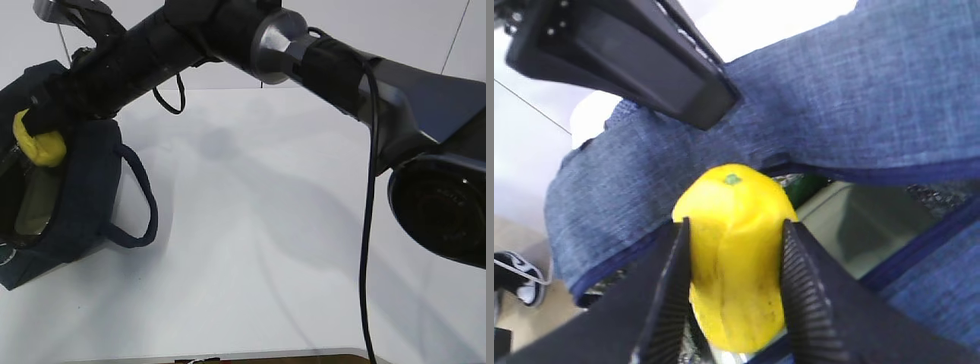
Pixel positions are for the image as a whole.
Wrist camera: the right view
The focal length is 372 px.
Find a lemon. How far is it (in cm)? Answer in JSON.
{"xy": [733, 250], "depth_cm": 11.0}
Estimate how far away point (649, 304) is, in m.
0.074
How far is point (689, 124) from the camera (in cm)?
14.2
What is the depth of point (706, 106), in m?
0.138
